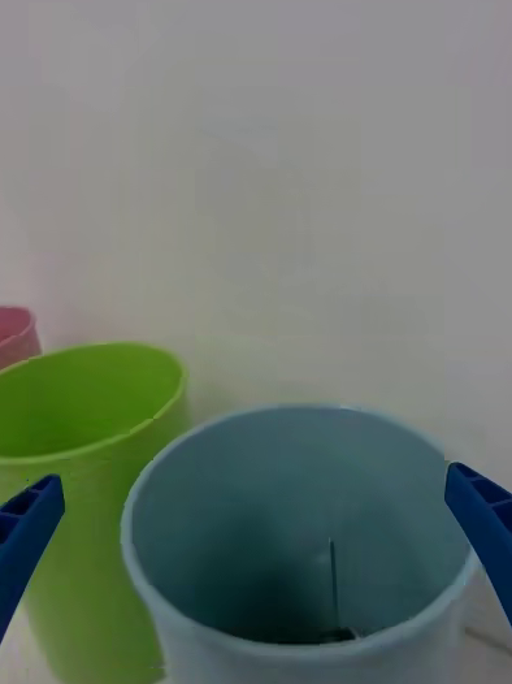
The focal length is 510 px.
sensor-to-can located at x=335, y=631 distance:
36.8 cm.
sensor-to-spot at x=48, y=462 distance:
28.6 cm.
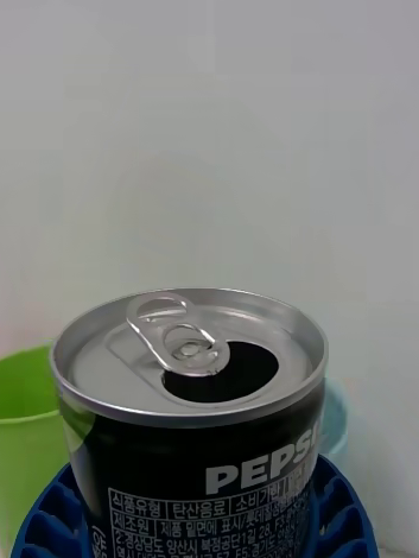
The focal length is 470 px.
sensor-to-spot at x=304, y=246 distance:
42.6 cm.
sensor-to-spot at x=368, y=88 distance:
37.6 cm.
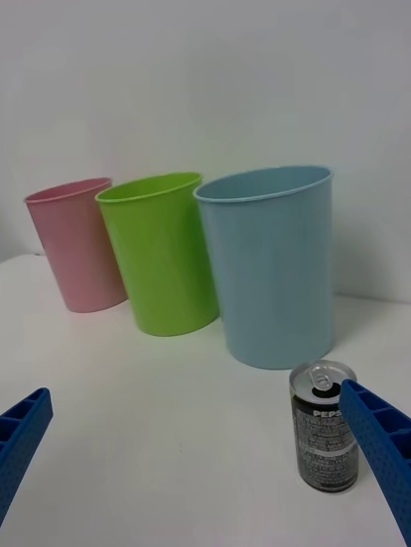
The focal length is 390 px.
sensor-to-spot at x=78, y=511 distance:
34.5 cm.
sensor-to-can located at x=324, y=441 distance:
30.2 cm.
